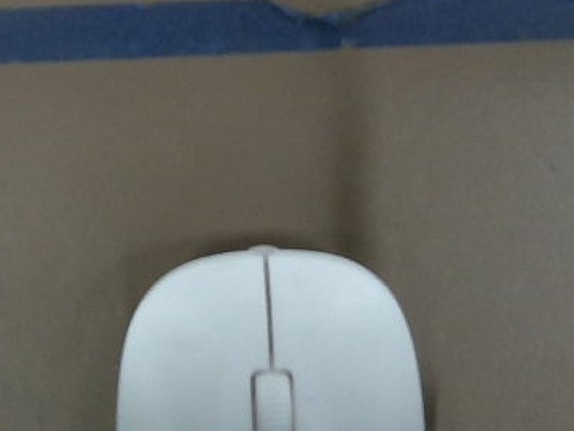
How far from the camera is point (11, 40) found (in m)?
0.135

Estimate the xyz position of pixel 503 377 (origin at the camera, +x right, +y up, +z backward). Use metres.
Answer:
(0.046, -0.035, -0.161)

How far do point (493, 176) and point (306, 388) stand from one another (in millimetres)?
57

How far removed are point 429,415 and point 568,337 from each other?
34 mm

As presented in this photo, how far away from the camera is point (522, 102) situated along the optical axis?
14.9 cm

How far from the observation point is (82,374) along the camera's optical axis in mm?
151

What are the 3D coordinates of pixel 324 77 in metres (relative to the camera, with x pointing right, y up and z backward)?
(0.007, 0.026, -0.143)

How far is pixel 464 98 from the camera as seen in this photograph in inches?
5.80

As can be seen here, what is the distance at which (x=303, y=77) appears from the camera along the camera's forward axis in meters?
0.143

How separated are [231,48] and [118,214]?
0.039 meters

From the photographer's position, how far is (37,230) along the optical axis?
0.471 ft

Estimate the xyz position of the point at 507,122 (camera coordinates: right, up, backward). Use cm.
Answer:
(4.3, 1.8, -14.9)

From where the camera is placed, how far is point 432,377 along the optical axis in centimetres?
16.0

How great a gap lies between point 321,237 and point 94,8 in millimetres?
62

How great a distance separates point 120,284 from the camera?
148 millimetres

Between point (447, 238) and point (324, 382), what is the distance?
0.040m

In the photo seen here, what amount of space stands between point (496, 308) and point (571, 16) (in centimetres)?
6.0

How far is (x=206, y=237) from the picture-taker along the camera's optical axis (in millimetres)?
148
